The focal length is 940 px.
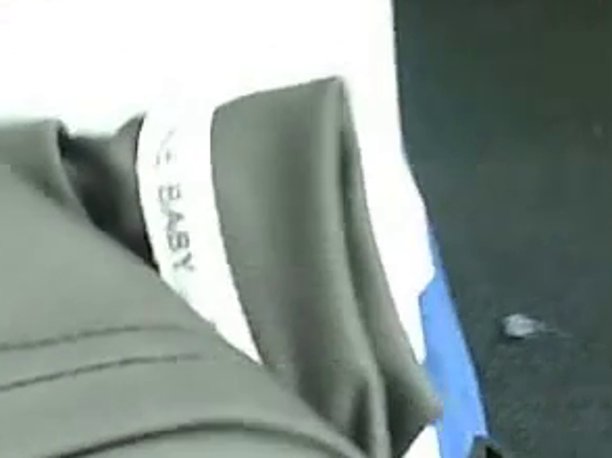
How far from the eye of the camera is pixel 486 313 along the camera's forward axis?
0.21 meters

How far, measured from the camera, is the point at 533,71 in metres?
0.24

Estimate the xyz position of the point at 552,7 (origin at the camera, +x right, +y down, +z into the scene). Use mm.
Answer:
(61, -54, 243)

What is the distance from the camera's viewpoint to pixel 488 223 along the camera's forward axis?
221 mm

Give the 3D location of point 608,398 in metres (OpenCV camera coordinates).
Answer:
(0.069, 0.039, 0.216)

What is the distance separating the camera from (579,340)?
8.60 inches

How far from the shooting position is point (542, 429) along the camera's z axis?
21.0 centimetres

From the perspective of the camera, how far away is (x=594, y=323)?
22.1 cm

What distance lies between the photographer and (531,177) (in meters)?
0.23

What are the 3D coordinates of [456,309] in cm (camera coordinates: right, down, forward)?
(3.4, 1.8, 21.3)

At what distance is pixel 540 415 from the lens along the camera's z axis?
8.30 inches

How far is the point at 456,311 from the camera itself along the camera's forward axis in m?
0.21
